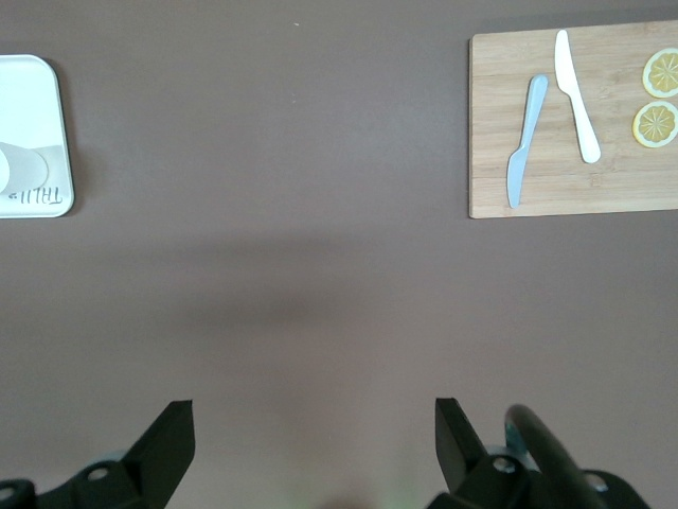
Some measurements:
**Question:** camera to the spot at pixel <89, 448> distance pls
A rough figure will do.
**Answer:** Estimated at 67 centimeters.

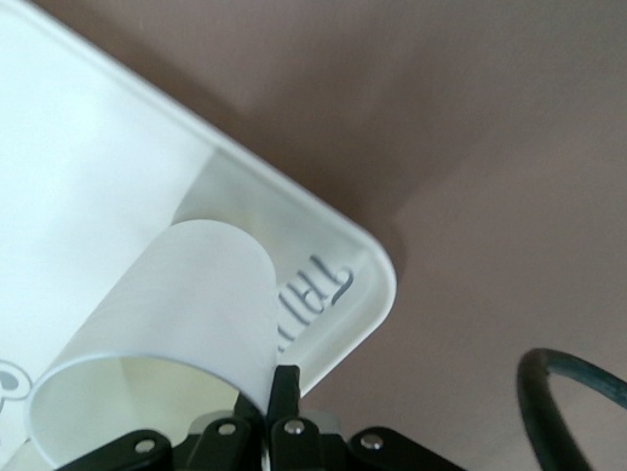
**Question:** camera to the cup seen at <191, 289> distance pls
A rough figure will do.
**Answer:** Estimated at 14 centimeters.

